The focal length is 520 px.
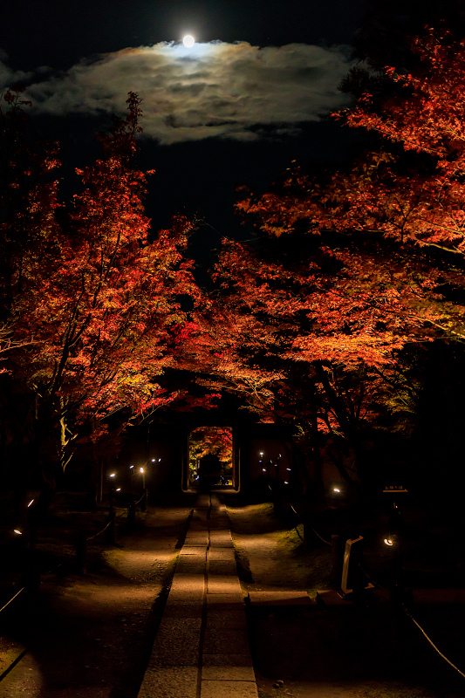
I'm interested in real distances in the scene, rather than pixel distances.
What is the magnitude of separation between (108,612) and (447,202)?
8.80m

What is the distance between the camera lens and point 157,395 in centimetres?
2758

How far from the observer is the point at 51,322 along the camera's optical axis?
1227 centimetres

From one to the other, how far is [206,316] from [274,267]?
278 inches

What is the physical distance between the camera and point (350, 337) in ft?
38.1

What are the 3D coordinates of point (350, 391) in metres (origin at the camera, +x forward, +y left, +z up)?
(20.53, -4.62, -1.66)

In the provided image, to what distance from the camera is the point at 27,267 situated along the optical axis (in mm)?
11539

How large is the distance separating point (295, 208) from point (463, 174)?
11.4ft

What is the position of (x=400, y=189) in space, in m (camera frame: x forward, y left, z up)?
(9.16, -2.93, 2.78)

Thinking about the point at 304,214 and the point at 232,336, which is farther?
the point at 232,336

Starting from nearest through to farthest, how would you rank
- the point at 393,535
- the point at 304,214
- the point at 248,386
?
the point at 393,535
the point at 304,214
the point at 248,386

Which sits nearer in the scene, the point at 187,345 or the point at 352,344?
the point at 352,344

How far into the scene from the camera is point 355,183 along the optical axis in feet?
33.9

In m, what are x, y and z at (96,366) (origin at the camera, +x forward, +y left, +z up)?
(14.22, 3.70, -0.46)

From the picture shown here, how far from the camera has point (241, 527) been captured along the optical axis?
20.5 meters

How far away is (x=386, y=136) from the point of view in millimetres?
10469

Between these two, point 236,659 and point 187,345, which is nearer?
point 236,659

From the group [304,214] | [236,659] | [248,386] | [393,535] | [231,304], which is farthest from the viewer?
[248,386]

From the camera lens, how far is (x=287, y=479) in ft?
109

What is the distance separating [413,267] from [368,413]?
1295cm

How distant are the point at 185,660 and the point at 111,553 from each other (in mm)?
8161

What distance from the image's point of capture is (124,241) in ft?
42.0

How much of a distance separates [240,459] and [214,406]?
17.0 feet
